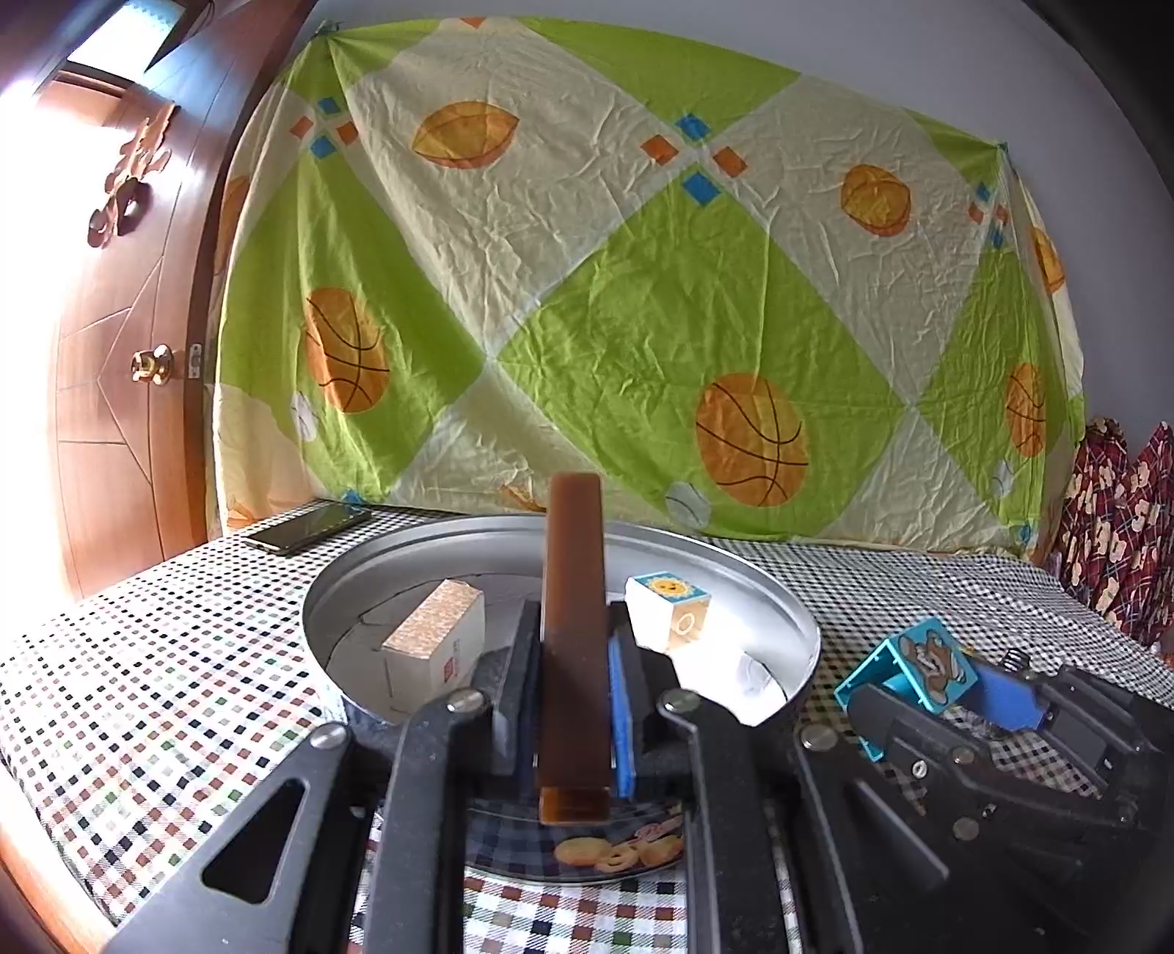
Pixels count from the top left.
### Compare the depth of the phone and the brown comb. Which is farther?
phone

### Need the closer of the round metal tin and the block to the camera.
block

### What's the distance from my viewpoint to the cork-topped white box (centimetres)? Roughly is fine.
20

